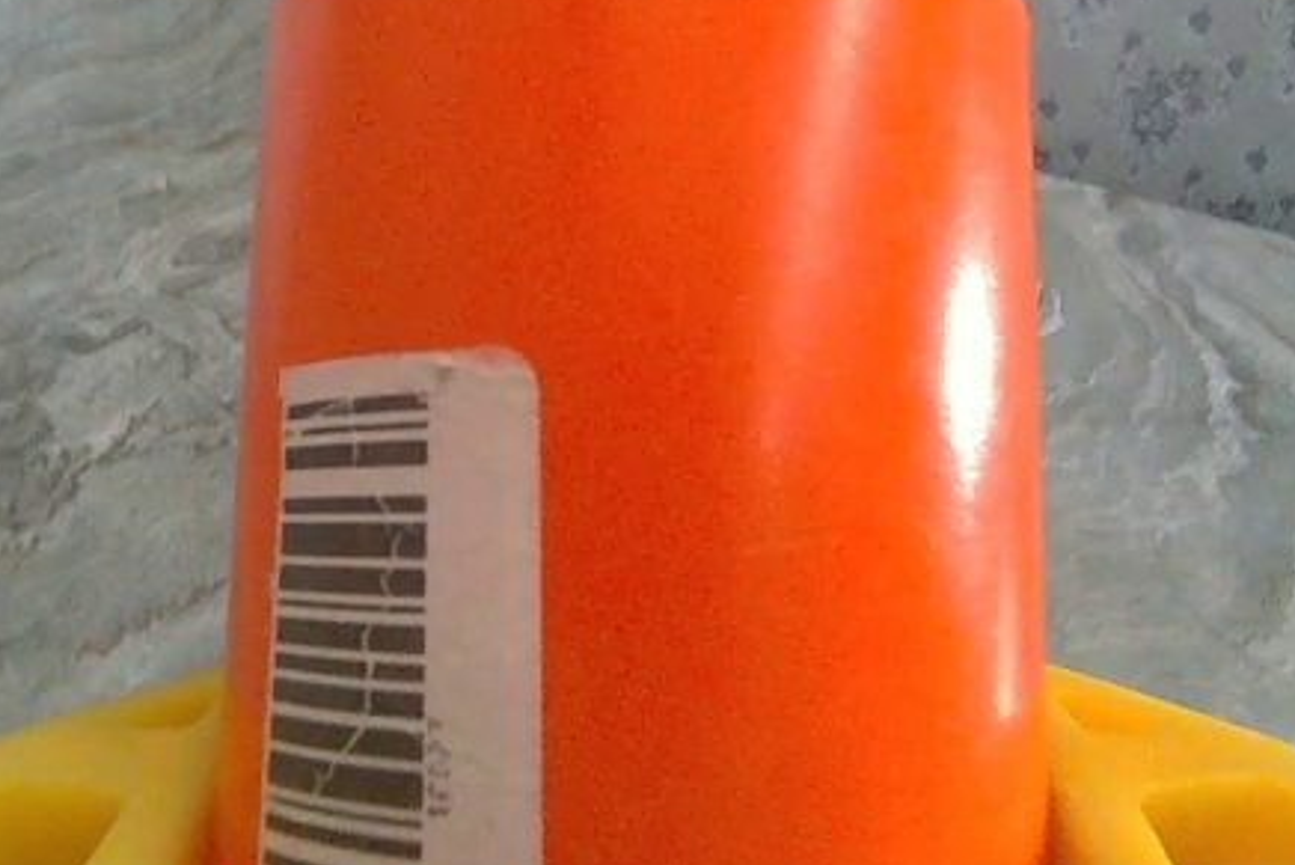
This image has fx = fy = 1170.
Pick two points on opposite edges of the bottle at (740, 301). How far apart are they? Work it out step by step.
True span ≈ 4.5 cm
Edges: (254, 284), (1035, 312)
Span in the image = √((1035 − 254)² + (312 − 284)²) = 782 px
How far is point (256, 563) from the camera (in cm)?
6.3
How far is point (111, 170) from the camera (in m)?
0.437
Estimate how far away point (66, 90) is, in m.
0.487
